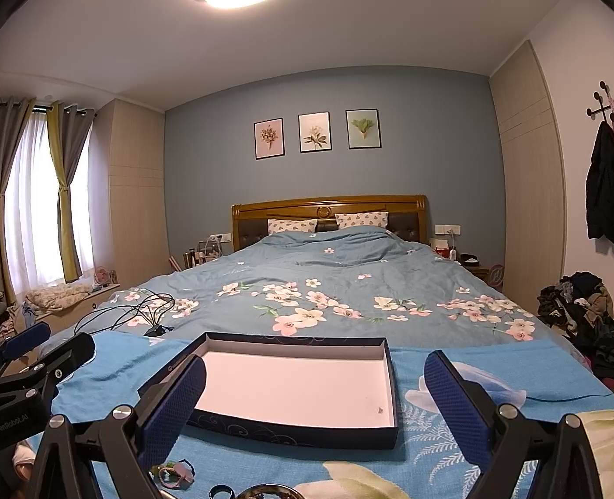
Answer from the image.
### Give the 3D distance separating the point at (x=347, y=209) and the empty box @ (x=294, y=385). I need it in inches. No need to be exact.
~82 inches

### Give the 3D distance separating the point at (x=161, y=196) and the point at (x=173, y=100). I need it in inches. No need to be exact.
~45 inches

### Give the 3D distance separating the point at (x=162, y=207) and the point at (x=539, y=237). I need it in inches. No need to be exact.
~146 inches

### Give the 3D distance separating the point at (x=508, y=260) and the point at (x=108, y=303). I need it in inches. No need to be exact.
~118 inches

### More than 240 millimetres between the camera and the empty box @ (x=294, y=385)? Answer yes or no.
yes

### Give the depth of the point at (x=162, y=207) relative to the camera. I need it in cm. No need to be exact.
~277 centimetres

